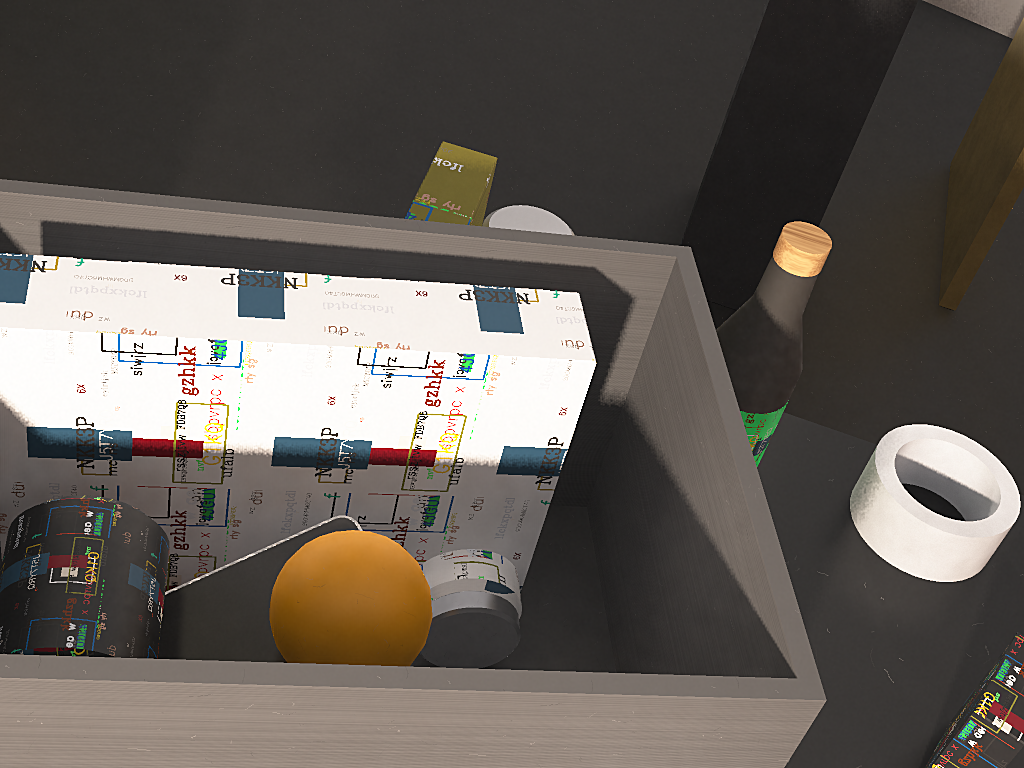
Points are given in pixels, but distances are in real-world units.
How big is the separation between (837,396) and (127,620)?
1866mm

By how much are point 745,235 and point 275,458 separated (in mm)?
1734

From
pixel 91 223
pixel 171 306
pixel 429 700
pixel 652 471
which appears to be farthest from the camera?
pixel 652 471

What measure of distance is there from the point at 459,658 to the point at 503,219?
1.004ft

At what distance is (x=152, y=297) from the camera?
2.207ft

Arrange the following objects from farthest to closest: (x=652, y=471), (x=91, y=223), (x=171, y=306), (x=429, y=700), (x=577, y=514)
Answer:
1. (x=577, y=514)
2. (x=652, y=471)
3. (x=91, y=223)
4. (x=171, y=306)
5. (x=429, y=700)

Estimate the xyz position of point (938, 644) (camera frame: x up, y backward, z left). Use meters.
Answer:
(-0.171, -0.911, -0.280)

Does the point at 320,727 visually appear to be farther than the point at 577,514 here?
No

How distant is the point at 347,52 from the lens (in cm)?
281.6

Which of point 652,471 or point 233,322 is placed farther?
point 652,471

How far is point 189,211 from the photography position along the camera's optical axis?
72.8cm

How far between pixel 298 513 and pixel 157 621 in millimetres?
123

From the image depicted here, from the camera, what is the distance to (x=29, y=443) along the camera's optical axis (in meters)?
0.69

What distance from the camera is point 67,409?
67.9cm

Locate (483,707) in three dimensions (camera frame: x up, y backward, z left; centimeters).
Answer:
(-13.0, -55.8, 1.1)

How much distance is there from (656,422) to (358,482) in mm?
176

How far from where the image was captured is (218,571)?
0.72 meters

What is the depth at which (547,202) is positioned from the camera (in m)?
2.58

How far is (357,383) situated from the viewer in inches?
27.26

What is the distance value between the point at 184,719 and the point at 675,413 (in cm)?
33.2

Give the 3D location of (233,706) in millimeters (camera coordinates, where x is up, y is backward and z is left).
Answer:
(-125, -540, 108)

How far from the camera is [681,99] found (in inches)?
115.96

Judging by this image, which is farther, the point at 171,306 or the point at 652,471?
the point at 652,471
